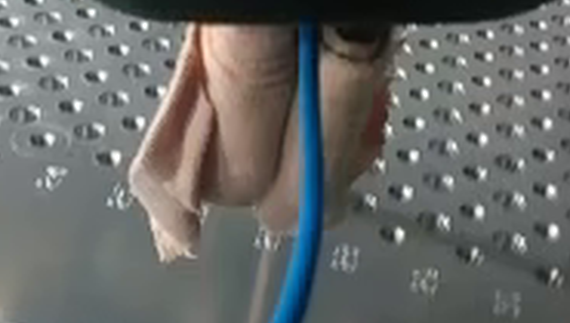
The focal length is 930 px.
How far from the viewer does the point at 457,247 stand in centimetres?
24.9

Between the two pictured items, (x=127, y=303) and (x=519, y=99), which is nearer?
(x=127, y=303)

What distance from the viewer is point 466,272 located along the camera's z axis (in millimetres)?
241

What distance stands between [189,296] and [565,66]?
0.198 m

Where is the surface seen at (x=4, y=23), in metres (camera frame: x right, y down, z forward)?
(-0.096, -0.047, 0.313)

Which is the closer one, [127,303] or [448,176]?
[127,303]

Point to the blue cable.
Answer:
[294,281]

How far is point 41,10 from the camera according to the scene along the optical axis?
32.2 centimetres

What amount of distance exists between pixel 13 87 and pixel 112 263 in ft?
0.277

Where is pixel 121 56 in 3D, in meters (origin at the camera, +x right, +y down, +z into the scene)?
(-0.054, -0.034, 0.303)

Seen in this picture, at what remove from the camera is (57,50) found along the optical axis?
0.986ft

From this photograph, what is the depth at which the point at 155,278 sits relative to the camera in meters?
0.219

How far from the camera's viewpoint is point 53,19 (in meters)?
0.321

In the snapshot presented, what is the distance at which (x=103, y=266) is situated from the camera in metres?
0.220

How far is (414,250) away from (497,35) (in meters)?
0.145

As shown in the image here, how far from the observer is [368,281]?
232 millimetres

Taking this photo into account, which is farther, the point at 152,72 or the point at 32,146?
the point at 152,72

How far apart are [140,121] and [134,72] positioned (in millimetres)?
32
